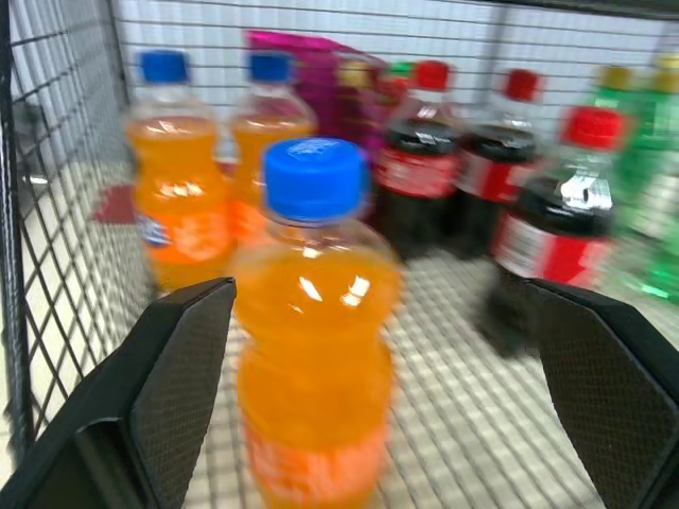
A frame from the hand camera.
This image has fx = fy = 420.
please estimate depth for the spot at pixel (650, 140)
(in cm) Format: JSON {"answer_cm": 36.4}
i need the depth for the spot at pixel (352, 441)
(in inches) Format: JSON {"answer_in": 5.9}
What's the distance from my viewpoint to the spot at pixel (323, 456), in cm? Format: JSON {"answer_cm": 14.9}
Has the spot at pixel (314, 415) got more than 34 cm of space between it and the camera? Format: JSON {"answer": false}
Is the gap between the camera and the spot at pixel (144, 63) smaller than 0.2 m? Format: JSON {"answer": false}
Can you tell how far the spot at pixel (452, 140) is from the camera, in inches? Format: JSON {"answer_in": 12.4}
